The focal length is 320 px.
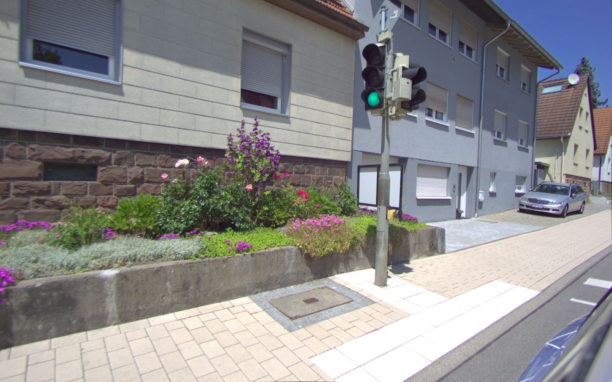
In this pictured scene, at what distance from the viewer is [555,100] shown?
24.1 m

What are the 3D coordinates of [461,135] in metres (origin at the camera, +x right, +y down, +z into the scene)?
(6.17, -1.93, 12.23)

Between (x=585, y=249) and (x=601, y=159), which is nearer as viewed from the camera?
(x=585, y=249)

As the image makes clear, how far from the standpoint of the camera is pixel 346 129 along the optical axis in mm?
8161

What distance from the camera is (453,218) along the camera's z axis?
471 inches

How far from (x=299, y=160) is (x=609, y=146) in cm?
3751

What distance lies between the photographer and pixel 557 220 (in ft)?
41.4

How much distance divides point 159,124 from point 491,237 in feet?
27.4

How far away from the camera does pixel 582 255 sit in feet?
22.0

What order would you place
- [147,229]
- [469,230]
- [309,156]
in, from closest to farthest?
1. [147,229]
2. [309,156]
3. [469,230]

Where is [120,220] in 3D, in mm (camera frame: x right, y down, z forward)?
(-2340, 416, 4090)

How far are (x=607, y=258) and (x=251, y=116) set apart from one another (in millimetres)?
8010

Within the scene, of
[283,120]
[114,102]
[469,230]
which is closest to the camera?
[114,102]

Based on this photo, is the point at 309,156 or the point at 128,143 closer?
the point at 128,143

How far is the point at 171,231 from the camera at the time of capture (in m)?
4.14

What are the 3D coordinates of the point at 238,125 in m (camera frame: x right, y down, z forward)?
(-1.26, -1.20, 6.33)

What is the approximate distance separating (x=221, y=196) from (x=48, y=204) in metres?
2.47

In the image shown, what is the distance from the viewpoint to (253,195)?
4.80m

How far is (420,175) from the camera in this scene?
35.5 ft

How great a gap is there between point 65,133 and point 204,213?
7.86ft

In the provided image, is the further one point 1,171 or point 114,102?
point 114,102

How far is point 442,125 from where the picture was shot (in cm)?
1135

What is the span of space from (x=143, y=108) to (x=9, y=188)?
2.09m
